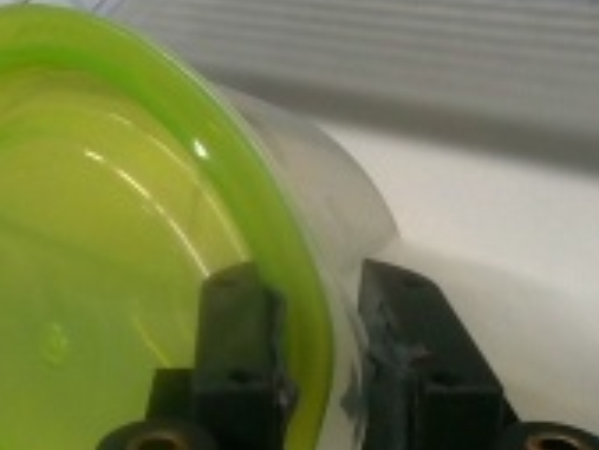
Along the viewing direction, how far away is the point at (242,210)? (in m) Estimated at 0.116 m.
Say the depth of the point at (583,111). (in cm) The point at (583,111) sits about 24.5 cm away.
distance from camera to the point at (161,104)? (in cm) Somewhere near 11.8 cm.
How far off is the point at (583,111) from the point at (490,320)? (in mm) Approximately 79 mm.
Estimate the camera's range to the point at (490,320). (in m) The camera is 0.206 m from the point at (490,320).
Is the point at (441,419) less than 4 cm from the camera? No.
